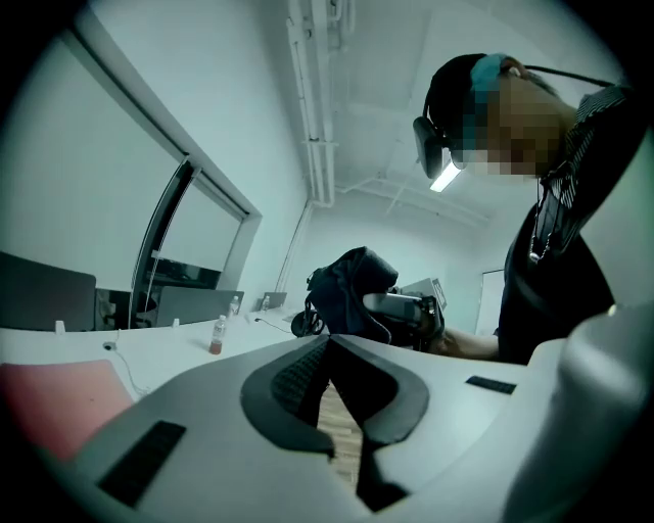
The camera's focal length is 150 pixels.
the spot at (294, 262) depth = 2569 millimeters
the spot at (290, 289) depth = 2494 millimeters
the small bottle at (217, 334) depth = 628 millimeters
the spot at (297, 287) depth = 2500 millimeters
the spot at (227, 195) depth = 1067 millimeters
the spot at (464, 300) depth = 2478 millimeters
